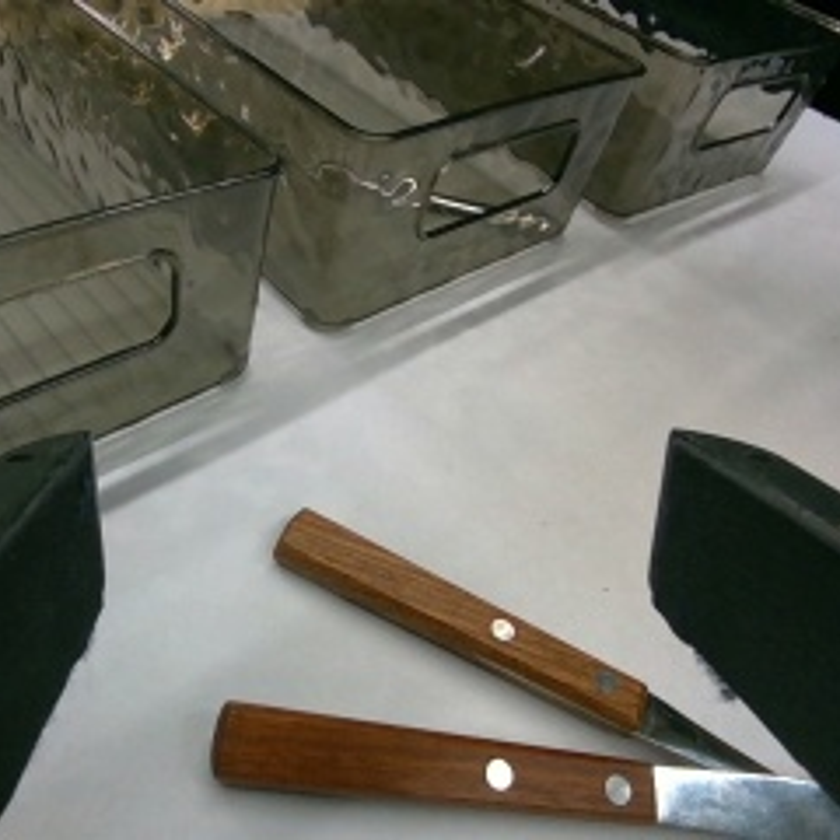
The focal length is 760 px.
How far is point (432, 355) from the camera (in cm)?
27.5
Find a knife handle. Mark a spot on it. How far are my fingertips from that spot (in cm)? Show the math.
Where the fingertips would meet: at (382, 471), depth: about 11.4 cm
Knife handle: at (327, 551), depth: about 20.0 cm
Forward = object depth - fingertip depth = 20.0 - 11.4 = 8.6 cm
Right of the fingertips: about -0.7 cm
Down from the fingertips: about 2.7 cm
Distance = sqrt(forward^2 + right^2 + down^2) = sqrt(8.6^2 + (-0.7)^2 + 2.7^2) = 9.0 cm
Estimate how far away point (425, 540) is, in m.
0.22
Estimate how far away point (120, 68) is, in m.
0.24
